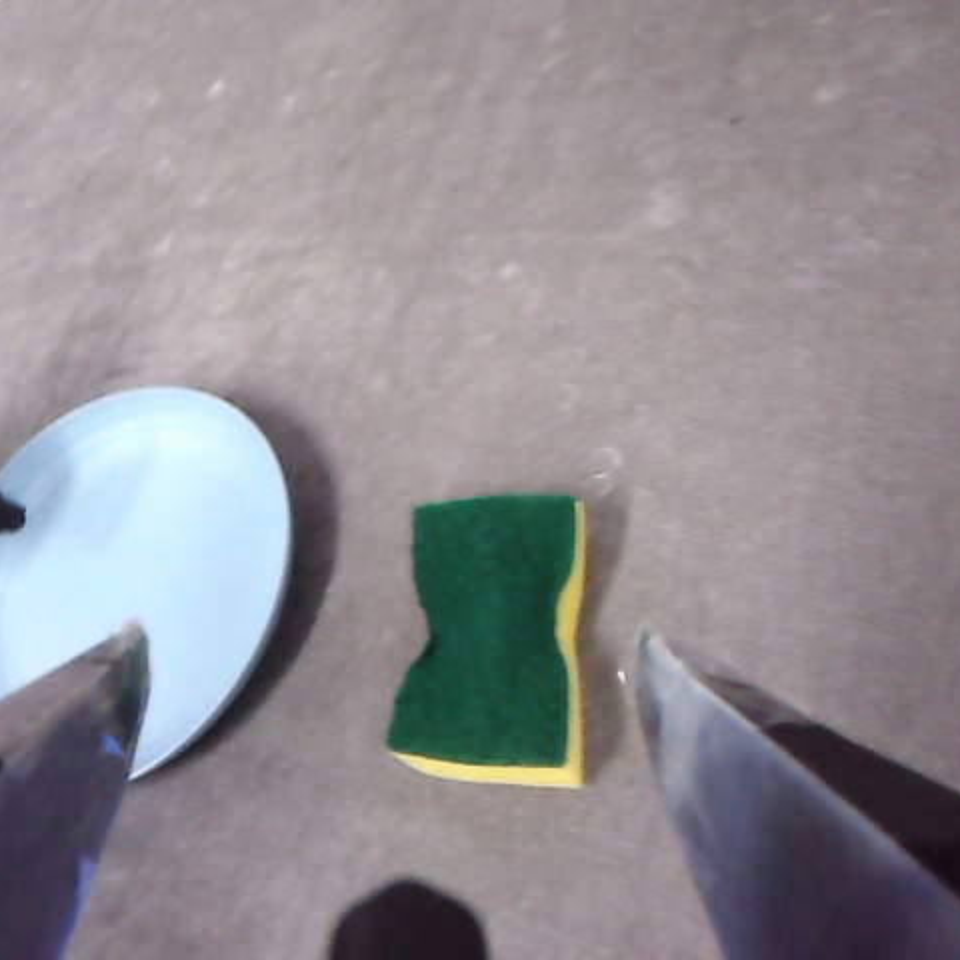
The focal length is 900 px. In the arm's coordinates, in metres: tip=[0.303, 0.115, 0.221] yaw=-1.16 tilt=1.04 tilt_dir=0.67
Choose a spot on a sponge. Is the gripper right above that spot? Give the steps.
Sponge: at (487, 711)
Going straight down, the gripper lands at: (645, 906)
Offset right in the picture ≈ -0.039 m
Offset up in the picture ≈ 0.058 m
Picture right, in the arm's axes = (cos(yaw), sin(yaw)) = (cos(-1.16), sin(-1.16)) = (0.399, -0.917)
Picture up, in the arm's axes = (-sin(yaw), cos(yaw)) = (0.917, 0.399)
Move = offset right × picture right + offset up × picture up = -0.039 × (0.399, -0.917) + 0.058 × (0.917, 0.399) = (0.038, 0.059) m
Goal = tip + move = (0.303, 0.115) + (0.038, 0.059) = (0.341, 0.174) m
Distance to move = √(0.038² + 0.059²) = 0.070 m
Lined up (within 0.02 m)? 0.070 ≥ 0.02, so no
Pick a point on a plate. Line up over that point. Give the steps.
Plate: at (153, 495)
Going straight down, the gripper lands at: (645, 906)
Offset right in the picture ≈ -0.223 m
Offset up in the picture ≈ 0.209 m
Picture right, in the arm's axes = (cos(yaw), sin(yaw)) = (cos(-1.16), sin(-1.16)) = (0.399, -0.917)
Picture up, in the arm's axes = (-sin(yaw), cos(yaw)) = (0.917, 0.399)
Move = offset right × picture right + offset up × picture up = -0.223 × (0.399, -0.917) + 0.209 × (0.917, 0.399) = (0.103, 0.288) m
Goal = tip + move = (0.303, 0.115) + (0.103, 0.288) = (0.406, 0.403) m
Distance to move = √(0.103² + 0.288²) = 0.306 m
Already lined up (within 0.02 m)? 0.306 ≥ 0.02, so no
